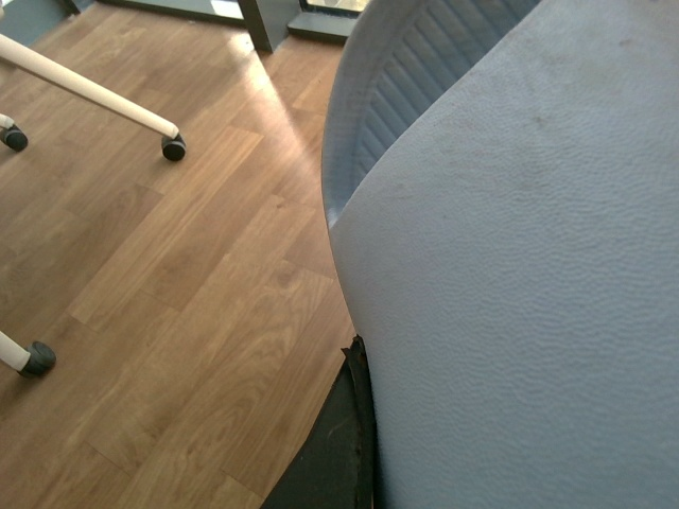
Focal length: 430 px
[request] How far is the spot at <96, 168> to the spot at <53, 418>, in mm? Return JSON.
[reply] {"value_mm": 617}
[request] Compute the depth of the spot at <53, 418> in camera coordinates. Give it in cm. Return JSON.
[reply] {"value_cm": 71.7}
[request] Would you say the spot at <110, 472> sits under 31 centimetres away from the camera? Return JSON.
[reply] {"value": false}
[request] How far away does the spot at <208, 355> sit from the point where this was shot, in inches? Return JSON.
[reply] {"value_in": 28.6}
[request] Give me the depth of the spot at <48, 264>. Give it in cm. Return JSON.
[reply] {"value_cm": 90.7}
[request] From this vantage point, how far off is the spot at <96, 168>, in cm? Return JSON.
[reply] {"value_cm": 105.4}
